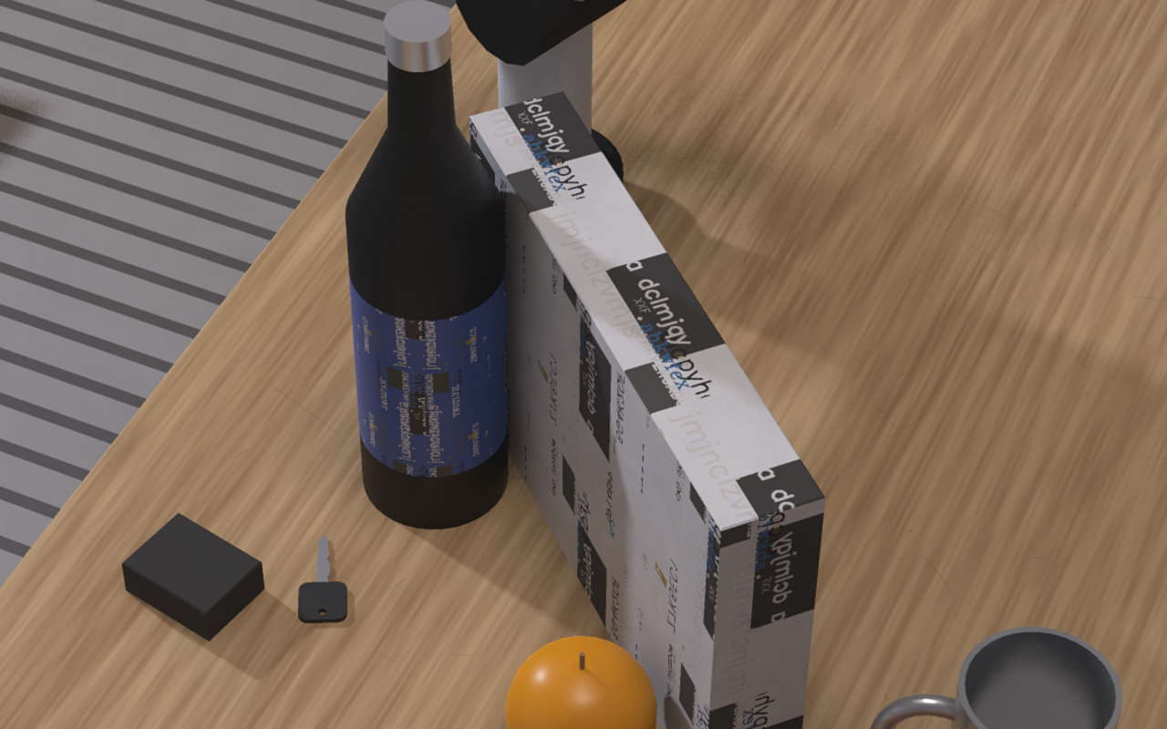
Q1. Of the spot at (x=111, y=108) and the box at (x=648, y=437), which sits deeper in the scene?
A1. spot at (x=111, y=108)

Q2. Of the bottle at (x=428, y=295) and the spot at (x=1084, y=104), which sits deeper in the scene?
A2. spot at (x=1084, y=104)

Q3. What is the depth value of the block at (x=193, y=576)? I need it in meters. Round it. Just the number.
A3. 1.4

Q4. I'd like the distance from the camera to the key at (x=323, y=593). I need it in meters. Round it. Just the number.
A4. 1.5

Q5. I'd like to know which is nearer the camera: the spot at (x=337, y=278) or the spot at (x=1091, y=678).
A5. spot at (x=1091, y=678)

